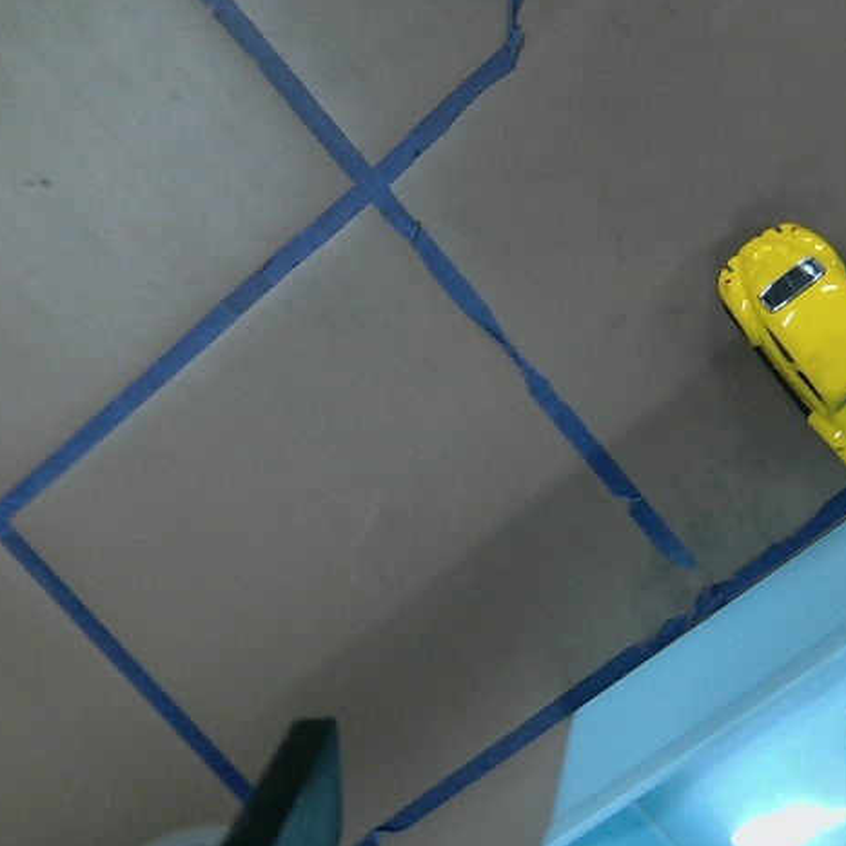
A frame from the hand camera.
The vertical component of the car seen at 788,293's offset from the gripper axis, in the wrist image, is 9.6cm up.
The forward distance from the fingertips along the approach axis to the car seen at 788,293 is 17.6cm.
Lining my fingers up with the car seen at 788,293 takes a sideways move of 8.9cm to the right.
